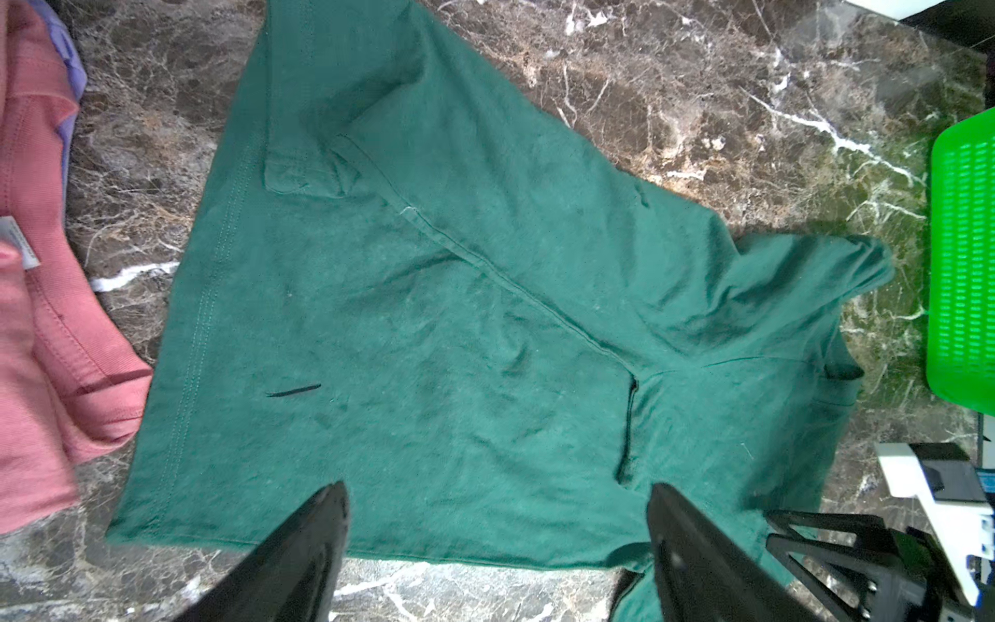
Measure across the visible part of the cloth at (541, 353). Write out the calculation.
Physical size ≈ 61.1 cm
Endpoints: (187, 249), (836, 441)
Size in pixels = √((836 − 187)² + (441 − 249)²) = 677 px
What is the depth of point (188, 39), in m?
0.22
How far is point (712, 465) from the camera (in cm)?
33.6
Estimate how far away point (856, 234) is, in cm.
39.1
